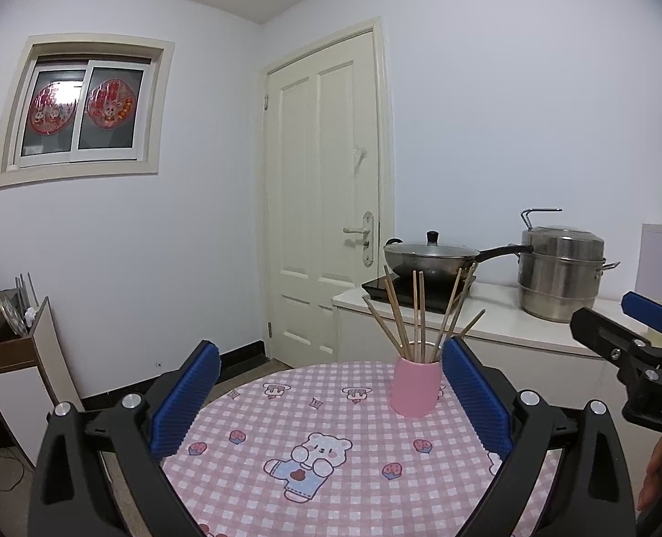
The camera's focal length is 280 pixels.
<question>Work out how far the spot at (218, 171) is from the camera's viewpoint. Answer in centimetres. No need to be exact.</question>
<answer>155 centimetres</answer>
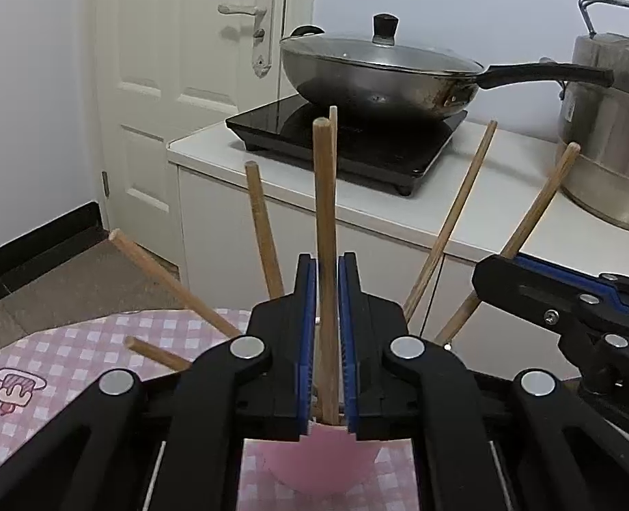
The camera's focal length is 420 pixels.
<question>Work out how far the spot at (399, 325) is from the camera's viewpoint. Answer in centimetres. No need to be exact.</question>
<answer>9 centimetres</answer>
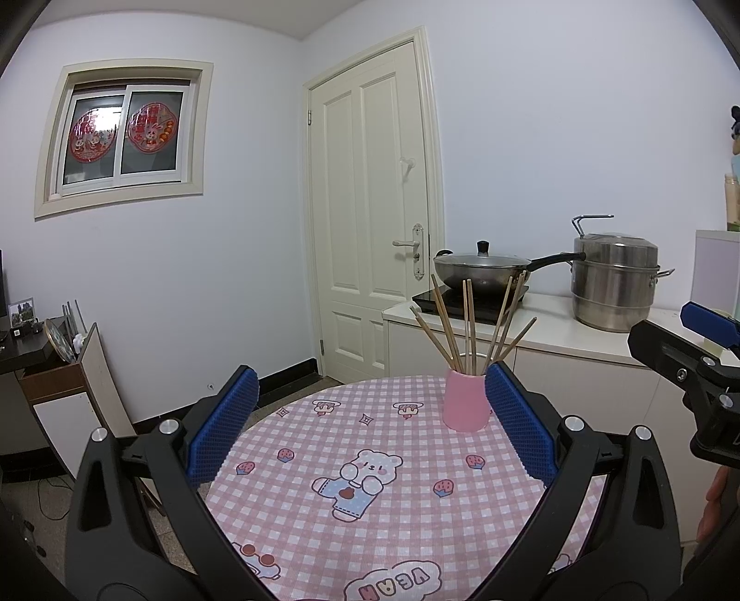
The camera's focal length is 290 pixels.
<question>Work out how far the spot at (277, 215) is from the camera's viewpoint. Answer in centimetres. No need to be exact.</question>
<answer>166 centimetres</answer>
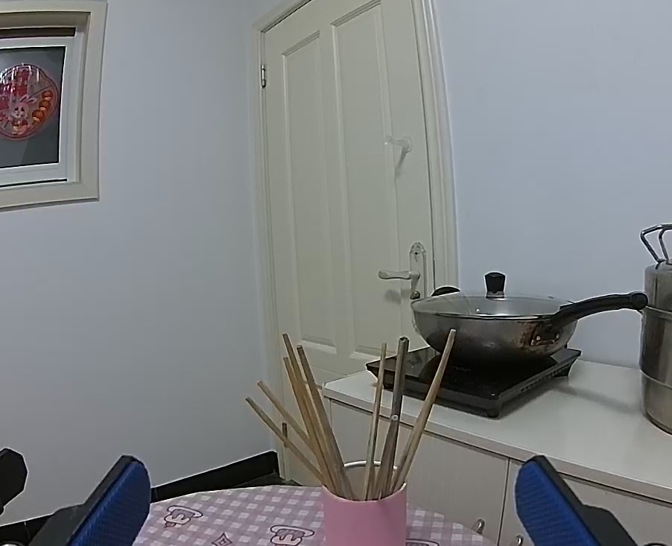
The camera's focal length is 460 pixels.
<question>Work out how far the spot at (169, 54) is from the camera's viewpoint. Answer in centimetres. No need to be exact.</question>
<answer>167 centimetres</answer>
